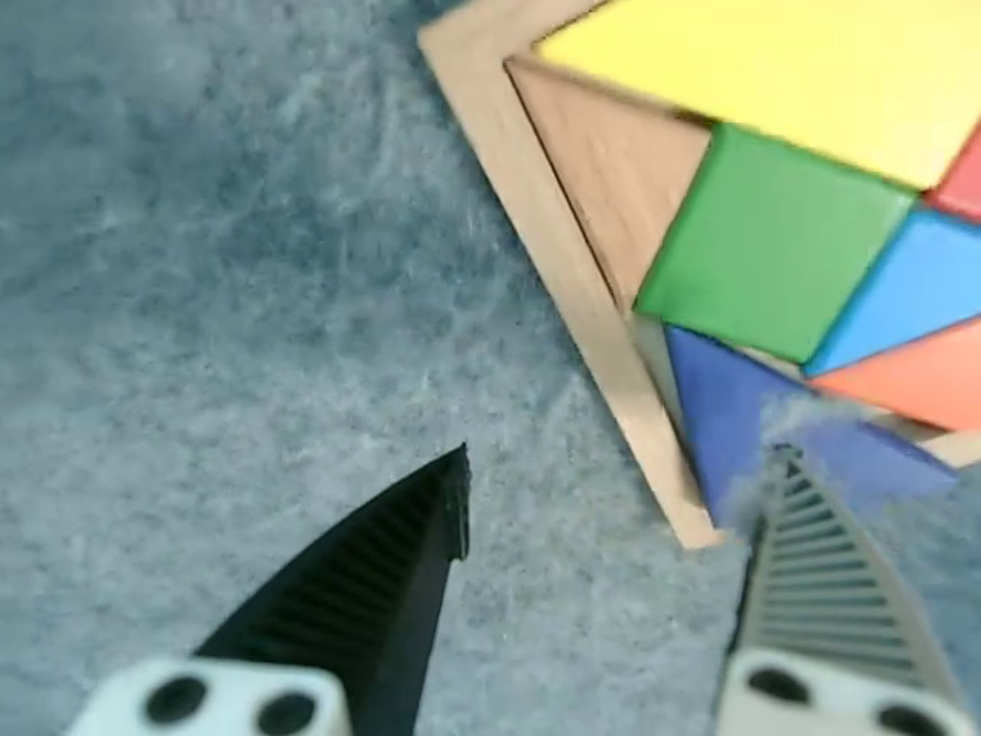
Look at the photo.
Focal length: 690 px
If I add a logo on one half, which half keeps it off the dark blue triangle at (728, 416), right or left? Answer in JSON. Answer: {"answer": "left"}
When a scanner sweeps this picture from top to bottom, does it reach the dark blue triangle at (728, 416) earlier than the green square at (767, 236)? Answer in JSON. Answer: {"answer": "no"}
To remove the green square at (767, 236) from the shot by discarding one half, left or right, which half goes? Answer in JSON. Answer: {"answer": "right"}
